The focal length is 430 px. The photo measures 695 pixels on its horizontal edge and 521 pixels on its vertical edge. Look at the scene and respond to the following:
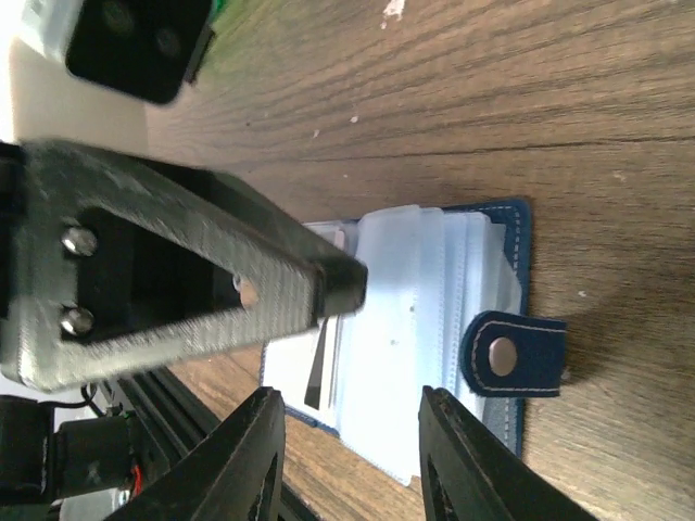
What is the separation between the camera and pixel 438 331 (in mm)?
141

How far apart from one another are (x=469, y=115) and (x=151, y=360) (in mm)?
143

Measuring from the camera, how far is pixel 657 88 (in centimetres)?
12.0

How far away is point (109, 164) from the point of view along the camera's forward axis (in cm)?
10.3

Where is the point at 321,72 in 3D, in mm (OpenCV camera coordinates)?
(-14, -112, 250)

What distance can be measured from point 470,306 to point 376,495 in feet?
0.333

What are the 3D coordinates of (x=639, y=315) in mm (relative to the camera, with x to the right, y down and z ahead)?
(82, 15, 117)

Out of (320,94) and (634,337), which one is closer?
(634,337)

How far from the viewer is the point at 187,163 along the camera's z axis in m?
0.405

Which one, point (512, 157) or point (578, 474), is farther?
point (512, 157)

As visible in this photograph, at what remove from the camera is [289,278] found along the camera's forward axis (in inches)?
3.89

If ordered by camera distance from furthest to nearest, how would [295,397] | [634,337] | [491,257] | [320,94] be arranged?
1. [320,94]
2. [295,397]
3. [491,257]
4. [634,337]

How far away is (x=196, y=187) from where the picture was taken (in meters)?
0.152

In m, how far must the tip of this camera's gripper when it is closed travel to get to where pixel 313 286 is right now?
0.030

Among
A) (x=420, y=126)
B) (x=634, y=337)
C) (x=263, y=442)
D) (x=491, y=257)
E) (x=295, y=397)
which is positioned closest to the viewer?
(x=263, y=442)

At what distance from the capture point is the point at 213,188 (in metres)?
0.151

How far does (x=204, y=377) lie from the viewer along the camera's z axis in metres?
0.321

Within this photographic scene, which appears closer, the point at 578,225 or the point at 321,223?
the point at 578,225

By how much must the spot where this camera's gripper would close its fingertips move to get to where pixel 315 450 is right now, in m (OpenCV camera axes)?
(-0.017, 0.062, 0.119)

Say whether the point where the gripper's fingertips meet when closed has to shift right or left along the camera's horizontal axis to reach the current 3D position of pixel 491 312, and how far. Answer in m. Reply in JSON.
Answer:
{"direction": "right", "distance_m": 0.036}

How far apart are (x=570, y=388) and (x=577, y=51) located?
109 mm

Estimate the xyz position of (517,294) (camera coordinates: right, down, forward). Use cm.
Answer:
(5.7, 1.1, 14.0)

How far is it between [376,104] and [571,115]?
0.099 metres

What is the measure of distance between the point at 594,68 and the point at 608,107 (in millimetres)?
15

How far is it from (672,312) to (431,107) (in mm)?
118

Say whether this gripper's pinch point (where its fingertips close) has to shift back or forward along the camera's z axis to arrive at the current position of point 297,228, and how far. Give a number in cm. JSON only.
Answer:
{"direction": "forward", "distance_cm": 4.2}

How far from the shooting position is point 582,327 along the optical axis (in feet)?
0.420
